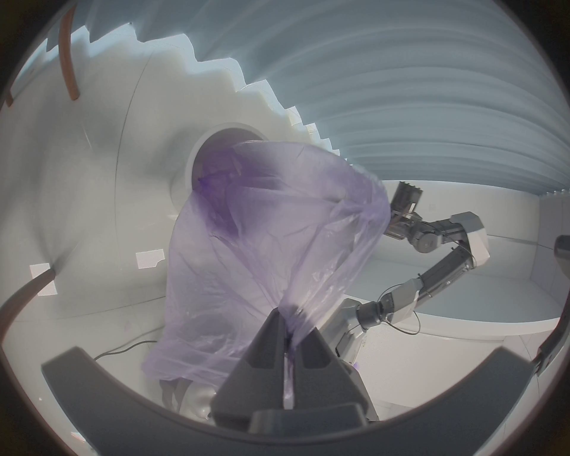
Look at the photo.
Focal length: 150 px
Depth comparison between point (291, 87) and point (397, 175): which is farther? point (397, 175)
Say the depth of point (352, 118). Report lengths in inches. 26.4
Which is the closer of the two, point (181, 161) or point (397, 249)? point (181, 161)
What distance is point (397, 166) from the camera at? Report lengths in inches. 45.2
